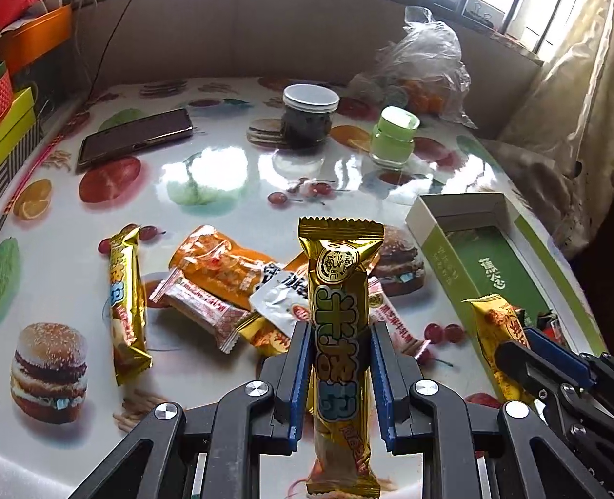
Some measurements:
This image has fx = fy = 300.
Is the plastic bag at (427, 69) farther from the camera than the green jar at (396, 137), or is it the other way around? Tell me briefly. The plastic bag is further away.
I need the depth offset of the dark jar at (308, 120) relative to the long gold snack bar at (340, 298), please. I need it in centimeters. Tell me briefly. About 23.3 centimeters.
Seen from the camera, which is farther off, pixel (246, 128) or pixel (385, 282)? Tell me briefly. Pixel (246, 128), I'd say.
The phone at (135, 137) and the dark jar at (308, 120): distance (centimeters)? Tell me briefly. Just about 22.7 centimeters.
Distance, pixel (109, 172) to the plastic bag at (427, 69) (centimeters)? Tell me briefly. They're about 50.2 centimeters apart.
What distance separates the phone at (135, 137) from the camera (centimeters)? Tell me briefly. About 32.5 centimeters.
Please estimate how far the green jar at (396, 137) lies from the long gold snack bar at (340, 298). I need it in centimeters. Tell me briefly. They're about 28.4 centimeters apart.
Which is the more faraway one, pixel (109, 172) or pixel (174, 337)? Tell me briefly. Pixel (109, 172), it's more distant.
